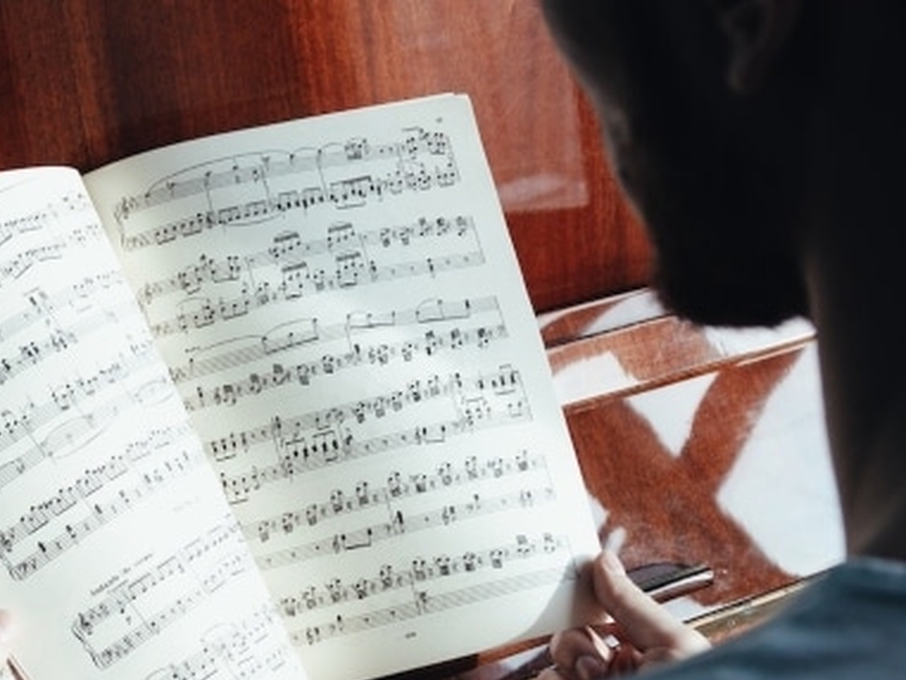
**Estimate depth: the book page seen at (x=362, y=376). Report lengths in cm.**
138.6 cm.

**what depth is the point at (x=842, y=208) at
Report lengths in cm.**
105.7 cm.

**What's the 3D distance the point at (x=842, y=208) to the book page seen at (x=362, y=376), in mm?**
375 mm.

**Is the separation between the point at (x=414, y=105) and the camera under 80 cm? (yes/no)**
No.

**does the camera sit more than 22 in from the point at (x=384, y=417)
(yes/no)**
Yes.

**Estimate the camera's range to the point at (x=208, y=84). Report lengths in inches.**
55.5 in.

